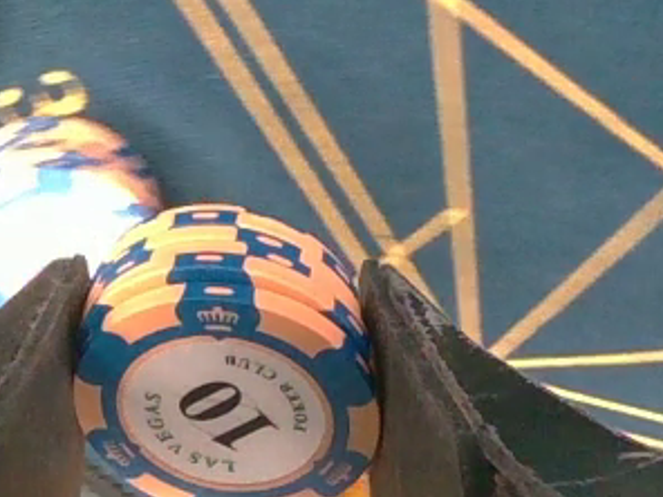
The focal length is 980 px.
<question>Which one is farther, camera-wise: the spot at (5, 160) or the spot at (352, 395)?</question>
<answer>spot at (5, 160)</answer>
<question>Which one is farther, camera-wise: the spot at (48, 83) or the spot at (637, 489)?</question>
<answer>spot at (48, 83)</answer>
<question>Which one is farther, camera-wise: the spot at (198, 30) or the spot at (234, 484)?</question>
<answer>spot at (198, 30)</answer>
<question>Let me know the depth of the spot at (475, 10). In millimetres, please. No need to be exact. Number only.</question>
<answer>177</answer>
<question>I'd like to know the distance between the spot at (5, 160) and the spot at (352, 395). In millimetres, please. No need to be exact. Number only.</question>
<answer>92</answer>
